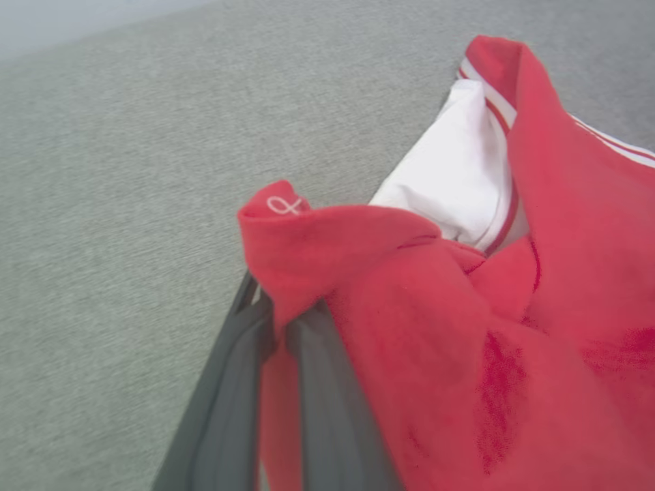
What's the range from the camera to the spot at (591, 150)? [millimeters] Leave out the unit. 209
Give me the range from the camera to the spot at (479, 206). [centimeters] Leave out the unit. 18.5
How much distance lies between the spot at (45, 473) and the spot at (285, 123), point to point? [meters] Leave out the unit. 0.221
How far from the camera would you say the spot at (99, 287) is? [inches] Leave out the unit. 6.5
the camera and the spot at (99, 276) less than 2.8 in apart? No
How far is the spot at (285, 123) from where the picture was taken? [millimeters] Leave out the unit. 214
